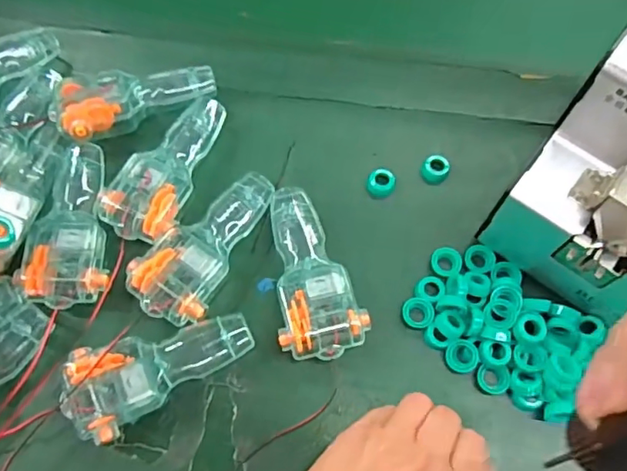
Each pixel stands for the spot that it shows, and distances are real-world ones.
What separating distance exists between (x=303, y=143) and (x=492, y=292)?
0.620ft

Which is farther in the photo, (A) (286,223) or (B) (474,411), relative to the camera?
(A) (286,223)

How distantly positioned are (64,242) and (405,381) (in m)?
0.26

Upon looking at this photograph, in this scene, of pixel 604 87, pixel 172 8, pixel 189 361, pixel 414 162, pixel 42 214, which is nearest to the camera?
pixel 604 87

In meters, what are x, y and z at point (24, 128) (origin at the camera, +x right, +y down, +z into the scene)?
(-0.223, -0.082, 0.428)

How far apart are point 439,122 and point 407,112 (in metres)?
0.03

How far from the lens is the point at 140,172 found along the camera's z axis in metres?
0.41

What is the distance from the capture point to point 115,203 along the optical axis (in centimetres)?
39.9

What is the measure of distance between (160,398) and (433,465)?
17.4 centimetres

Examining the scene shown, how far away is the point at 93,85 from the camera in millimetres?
434

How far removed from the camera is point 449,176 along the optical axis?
0.43 m

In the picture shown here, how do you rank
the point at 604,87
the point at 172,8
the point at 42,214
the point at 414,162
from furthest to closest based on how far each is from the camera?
the point at 172,8 > the point at 414,162 > the point at 42,214 > the point at 604,87

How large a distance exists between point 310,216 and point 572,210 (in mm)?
178

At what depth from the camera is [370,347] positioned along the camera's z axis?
38.4 cm

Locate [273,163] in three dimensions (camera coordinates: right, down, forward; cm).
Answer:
(-3.2, -5.6, 44.2)

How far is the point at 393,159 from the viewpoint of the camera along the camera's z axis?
44.8cm

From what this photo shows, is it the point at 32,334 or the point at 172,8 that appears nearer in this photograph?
the point at 32,334

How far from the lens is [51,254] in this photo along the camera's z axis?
1.242 feet

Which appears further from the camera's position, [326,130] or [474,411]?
[326,130]

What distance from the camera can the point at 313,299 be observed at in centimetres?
36.8

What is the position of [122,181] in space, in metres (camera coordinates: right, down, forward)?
(-0.140, -0.039, 0.404)

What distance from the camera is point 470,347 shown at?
37.2cm

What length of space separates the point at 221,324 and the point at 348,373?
0.311 feet
